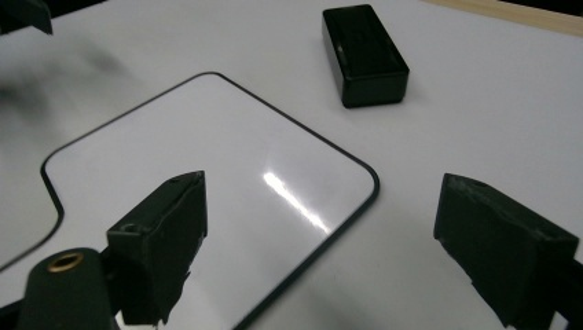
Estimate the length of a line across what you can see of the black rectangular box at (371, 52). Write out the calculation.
Real size ≈ 5.1 cm
Edge pixels: (333, 64), (395, 46)
Apparent size = √((395 − 333)² + (64 − 46)²) = 65 px
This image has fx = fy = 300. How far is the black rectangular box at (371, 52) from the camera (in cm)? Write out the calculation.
Depth = focal length × real size ÷ apparent size = 300 × 5.1 ÷ 65 = 23.5 cm
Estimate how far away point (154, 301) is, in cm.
6.5
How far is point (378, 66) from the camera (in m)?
0.221
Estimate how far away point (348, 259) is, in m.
0.156
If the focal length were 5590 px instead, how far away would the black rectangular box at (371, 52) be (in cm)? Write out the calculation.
Depth = focal length × real size ÷ apparent size = 5590 × 5.1 ÷ 65 = 438.6 cm
